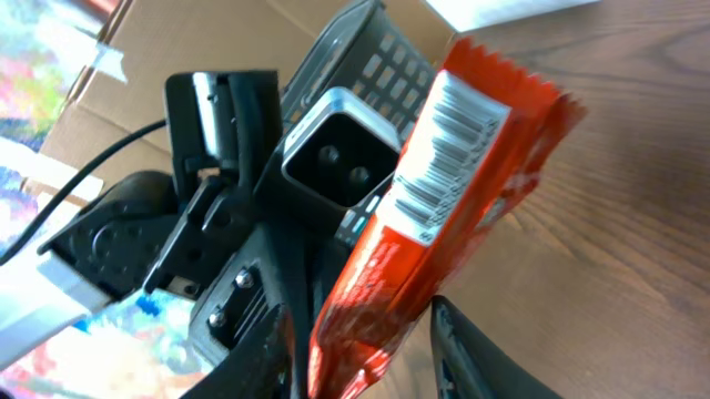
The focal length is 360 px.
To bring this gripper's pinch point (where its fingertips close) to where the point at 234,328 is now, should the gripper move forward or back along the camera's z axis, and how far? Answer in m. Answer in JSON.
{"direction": "forward", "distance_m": 0.055}

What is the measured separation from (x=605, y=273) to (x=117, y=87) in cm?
86.8

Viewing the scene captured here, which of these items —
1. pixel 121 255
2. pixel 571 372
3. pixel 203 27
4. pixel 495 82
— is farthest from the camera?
pixel 203 27

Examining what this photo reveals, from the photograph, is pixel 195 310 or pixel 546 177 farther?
pixel 546 177

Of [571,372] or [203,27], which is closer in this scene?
[571,372]

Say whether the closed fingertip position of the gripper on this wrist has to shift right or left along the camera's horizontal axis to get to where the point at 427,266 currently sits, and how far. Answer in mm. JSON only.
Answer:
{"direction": "right", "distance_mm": 17}

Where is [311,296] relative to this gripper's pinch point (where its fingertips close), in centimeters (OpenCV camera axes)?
(-1.6, 0.5, 5.2)

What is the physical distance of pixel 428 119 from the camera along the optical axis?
7.1 centimetres

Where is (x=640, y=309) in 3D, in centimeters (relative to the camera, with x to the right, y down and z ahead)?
(23.8, 9.2, 29.4)

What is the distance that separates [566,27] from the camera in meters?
0.54

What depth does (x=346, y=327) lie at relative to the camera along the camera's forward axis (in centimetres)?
8.6

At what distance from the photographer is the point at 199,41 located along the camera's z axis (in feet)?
2.42

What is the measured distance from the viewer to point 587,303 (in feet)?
1.08

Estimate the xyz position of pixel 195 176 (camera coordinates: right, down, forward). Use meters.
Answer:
(-0.097, -0.013, 0.223)

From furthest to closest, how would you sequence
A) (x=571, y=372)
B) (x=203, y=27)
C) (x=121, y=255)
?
(x=203, y=27)
(x=571, y=372)
(x=121, y=255)

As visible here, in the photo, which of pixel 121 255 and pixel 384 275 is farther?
pixel 121 255

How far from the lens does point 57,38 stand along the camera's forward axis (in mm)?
676

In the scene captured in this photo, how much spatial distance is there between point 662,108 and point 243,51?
716 mm

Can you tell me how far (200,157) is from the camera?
0.22 metres

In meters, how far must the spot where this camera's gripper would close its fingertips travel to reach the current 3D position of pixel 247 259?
0.07

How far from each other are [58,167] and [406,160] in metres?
0.92

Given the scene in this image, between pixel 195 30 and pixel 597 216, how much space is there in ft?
2.51

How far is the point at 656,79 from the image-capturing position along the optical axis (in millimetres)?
383

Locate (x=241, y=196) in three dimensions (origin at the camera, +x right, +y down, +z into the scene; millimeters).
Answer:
(-49, -1, 160)

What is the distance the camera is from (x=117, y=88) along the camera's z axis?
72.8cm

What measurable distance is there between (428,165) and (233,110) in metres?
0.17

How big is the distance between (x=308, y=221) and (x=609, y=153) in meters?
0.37
